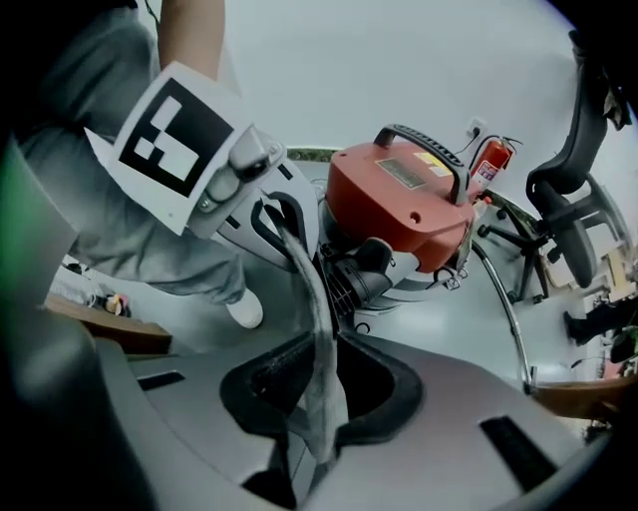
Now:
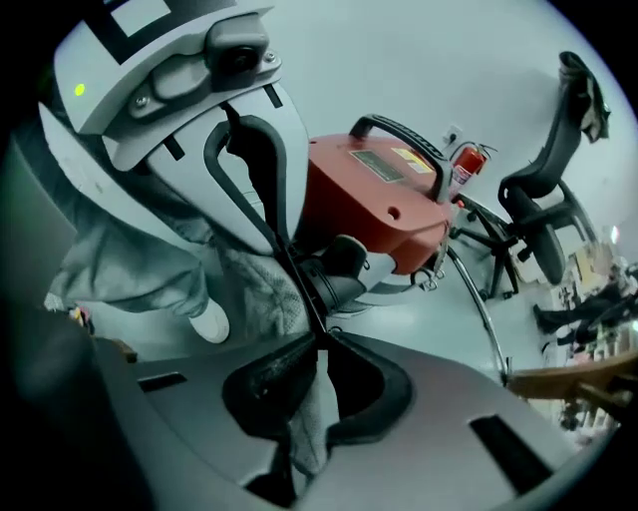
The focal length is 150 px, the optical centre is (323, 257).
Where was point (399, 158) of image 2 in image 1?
[421, 163]
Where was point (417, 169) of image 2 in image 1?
[438, 172]
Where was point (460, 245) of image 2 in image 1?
[489, 244]
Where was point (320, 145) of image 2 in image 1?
[349, 157]
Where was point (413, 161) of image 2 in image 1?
[434, 164]
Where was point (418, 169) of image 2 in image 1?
[439, 172]
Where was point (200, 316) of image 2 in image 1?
[237, 303]
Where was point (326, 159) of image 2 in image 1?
[354, 170]
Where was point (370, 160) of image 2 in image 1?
[394, 168]
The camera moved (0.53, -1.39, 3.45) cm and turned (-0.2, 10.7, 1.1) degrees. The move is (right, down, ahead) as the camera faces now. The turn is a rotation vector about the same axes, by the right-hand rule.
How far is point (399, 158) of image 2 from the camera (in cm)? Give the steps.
In image 1: (421, 163)
Lens distortion: too large to triangulate
Depth ≈ 16.4 cm
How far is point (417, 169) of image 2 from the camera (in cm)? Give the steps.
In image 1: (438, 172)
Lens distortion: too large to triangulate
Depth ≈ 16.1 cm
